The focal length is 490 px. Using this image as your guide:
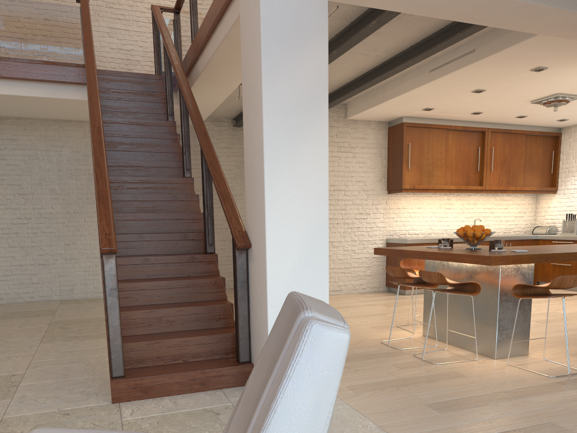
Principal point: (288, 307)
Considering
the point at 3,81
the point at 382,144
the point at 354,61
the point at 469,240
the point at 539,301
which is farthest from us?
the point at 382,144

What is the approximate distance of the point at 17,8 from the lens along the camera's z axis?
20.2 ft

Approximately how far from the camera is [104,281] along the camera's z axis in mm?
3218

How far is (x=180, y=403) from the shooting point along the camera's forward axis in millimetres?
3293

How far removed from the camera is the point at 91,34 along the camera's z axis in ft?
18.0

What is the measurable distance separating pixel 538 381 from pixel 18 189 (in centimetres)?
768

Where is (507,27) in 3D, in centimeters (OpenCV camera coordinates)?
(181, -231, 404)

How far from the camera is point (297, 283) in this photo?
3.28 meters

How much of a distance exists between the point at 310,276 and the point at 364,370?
3.54 ft

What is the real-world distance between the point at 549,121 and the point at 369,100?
3398mm

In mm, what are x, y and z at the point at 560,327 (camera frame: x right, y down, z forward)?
(3017, 213, 5451)

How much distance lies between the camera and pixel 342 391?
3.47 m

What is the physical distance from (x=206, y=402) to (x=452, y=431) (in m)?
1.57

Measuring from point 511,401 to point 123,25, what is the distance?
804 centimetres

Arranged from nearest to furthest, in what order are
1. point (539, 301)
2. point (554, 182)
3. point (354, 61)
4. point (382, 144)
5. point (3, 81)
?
point (354, 61) < point (3, 81) < point (539, 301) < point (382, 144) < point (554, 182)

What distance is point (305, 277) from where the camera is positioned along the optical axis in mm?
3291

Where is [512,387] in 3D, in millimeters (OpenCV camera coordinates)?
(1595, 566, 3499)

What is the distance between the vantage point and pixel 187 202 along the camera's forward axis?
4982 mm

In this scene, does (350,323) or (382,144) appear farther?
(382,144)

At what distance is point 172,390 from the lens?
344cm

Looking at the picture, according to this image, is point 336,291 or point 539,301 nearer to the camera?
point 539,301

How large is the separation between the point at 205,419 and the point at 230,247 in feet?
4.57

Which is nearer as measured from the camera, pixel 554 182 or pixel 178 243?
pixel 178 243
